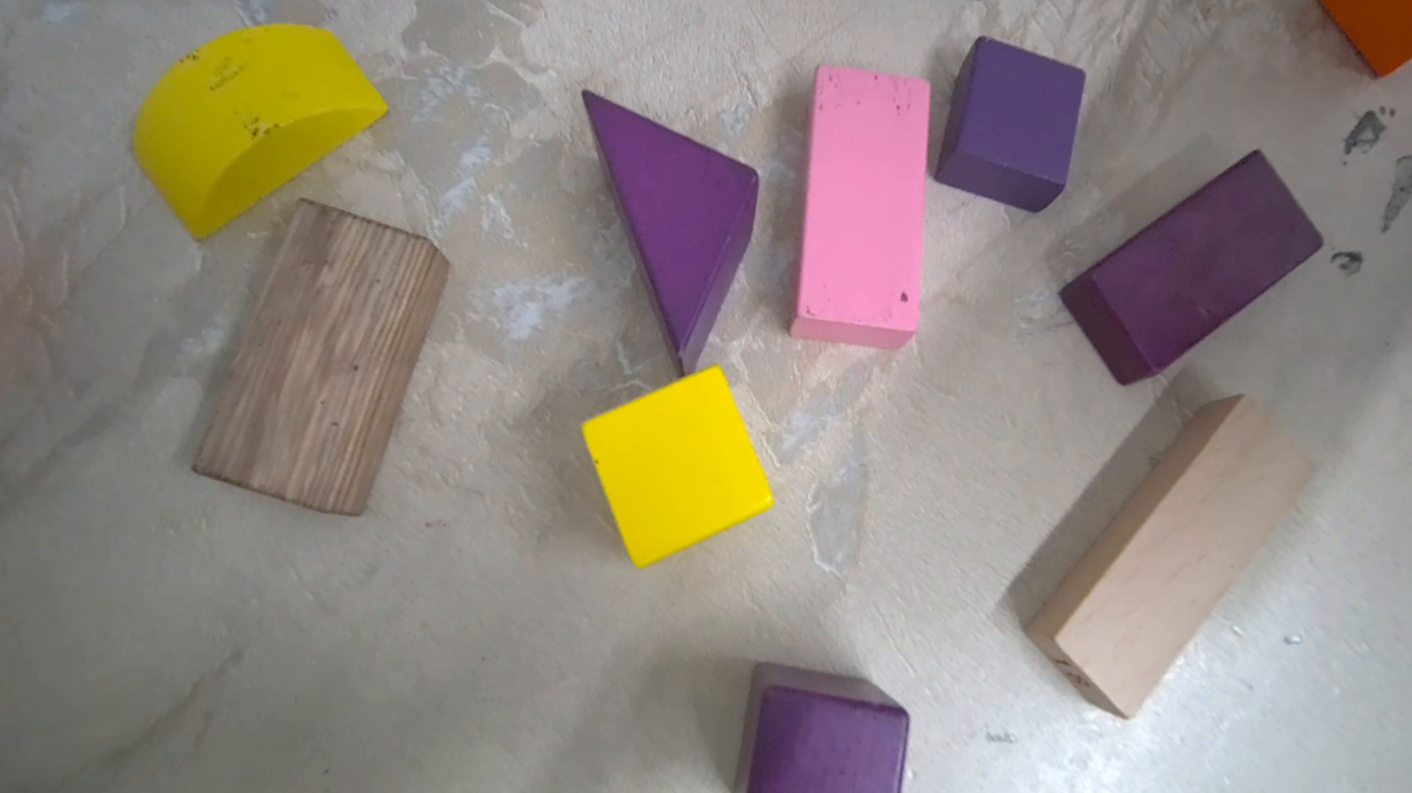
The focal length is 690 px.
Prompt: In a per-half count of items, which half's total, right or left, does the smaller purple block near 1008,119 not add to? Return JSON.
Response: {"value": "left"}

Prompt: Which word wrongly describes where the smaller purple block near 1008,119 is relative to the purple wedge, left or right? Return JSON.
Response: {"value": "left"}

